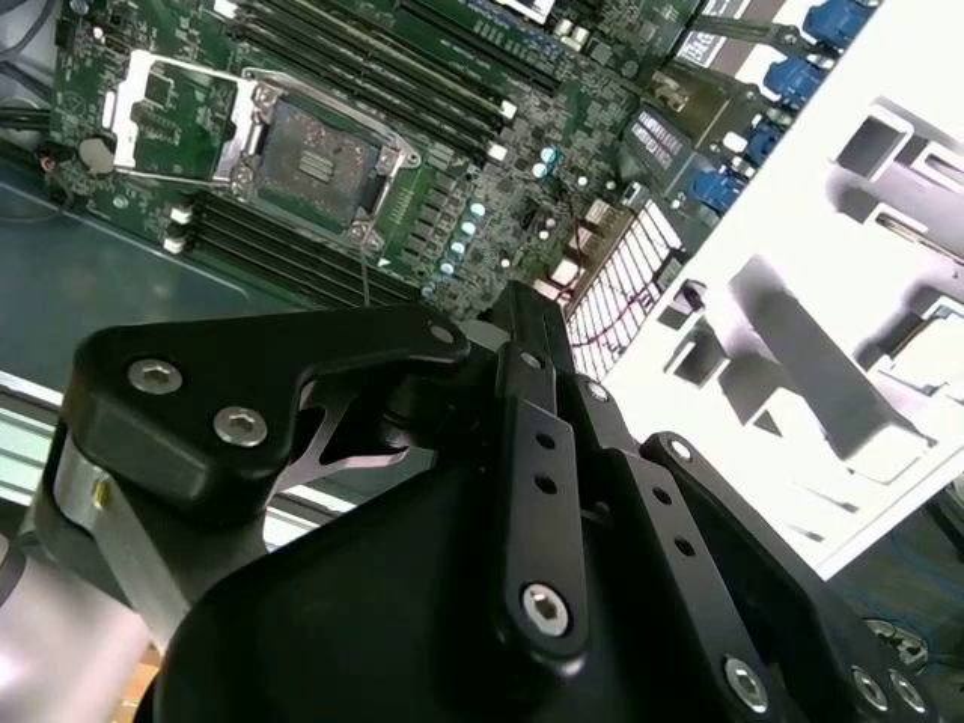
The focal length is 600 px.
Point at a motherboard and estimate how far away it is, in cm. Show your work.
Location: (333, 151)
Edge pixels: (57, 158), (618, 158)
Apparent size = 618 − 57 = 561 px
Physical size ≈ 31.9 cm
Depth = focal length × physical size ÷ apparent size = 600 × 31.9 ÷ 561 = 34.1 cm
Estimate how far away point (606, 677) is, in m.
0.069
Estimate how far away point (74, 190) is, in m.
0.349
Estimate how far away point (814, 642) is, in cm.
8.4
